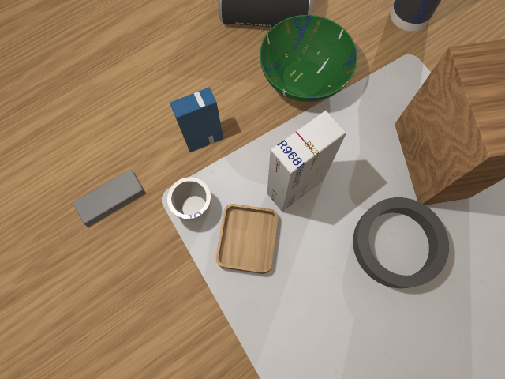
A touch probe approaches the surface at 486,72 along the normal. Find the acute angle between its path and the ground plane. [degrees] 90
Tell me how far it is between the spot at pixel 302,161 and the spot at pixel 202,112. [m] 0.137
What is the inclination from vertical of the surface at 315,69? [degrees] 89
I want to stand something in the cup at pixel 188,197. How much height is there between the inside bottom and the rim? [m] 0.041
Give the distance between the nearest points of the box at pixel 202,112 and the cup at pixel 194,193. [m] 0.050
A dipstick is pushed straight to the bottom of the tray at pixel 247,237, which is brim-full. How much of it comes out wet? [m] 0.012
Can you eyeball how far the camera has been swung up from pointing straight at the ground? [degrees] 18
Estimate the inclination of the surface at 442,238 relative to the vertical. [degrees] 90
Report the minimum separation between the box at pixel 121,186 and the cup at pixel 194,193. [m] 0.042
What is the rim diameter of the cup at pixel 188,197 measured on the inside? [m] 0.039
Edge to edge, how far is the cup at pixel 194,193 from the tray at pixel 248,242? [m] 0.016
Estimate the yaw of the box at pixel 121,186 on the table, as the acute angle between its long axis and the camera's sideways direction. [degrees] 33
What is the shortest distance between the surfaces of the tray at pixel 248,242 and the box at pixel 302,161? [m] 0.008
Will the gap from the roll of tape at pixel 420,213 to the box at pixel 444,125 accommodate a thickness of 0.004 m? yes
